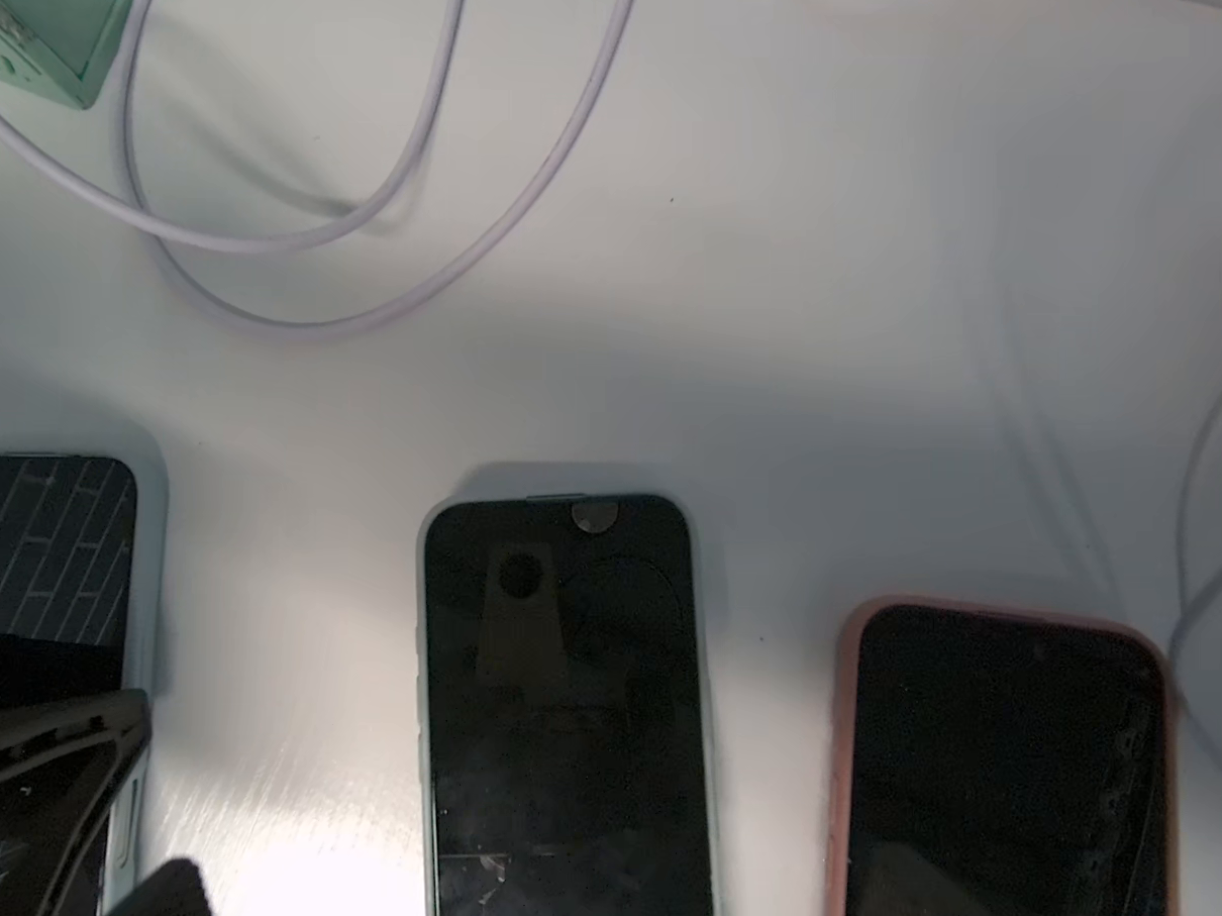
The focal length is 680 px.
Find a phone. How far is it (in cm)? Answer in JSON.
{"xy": [567, 718], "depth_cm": 18.0}
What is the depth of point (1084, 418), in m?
0.183
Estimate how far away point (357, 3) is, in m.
0.221
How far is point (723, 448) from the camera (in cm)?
19.2
